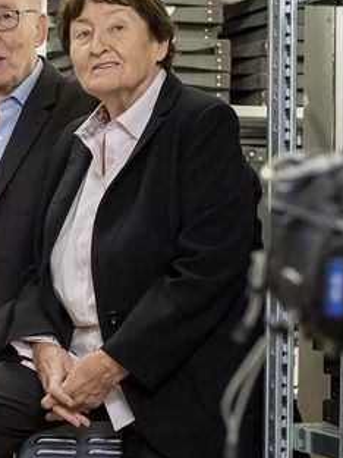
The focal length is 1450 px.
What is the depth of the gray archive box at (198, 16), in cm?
422.3
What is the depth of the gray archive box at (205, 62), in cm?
420.7
